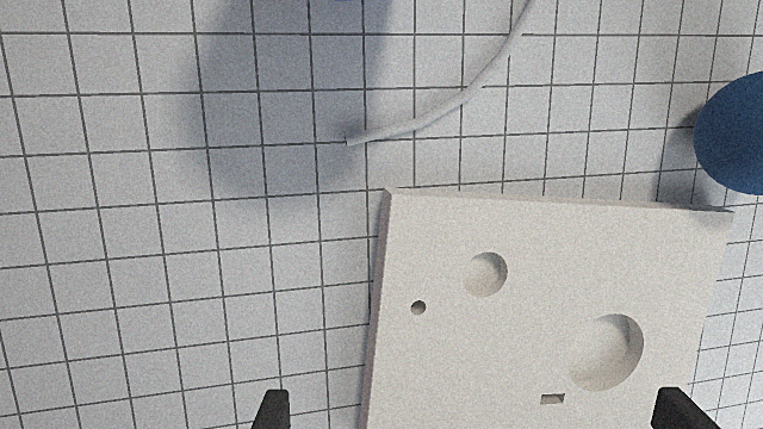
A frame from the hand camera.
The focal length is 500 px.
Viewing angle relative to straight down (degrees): 20
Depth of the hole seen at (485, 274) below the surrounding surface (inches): 0.3
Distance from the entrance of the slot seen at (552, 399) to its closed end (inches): 0.4
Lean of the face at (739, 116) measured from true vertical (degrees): 15
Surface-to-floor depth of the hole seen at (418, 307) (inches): 0.4
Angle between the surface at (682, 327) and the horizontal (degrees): 0
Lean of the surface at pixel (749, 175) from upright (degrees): 26
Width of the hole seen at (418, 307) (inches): 0.3
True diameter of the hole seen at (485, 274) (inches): 1.0
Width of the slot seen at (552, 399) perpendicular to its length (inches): 0.3
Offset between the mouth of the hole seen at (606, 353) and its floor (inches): 0.5
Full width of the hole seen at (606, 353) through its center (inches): 2.1
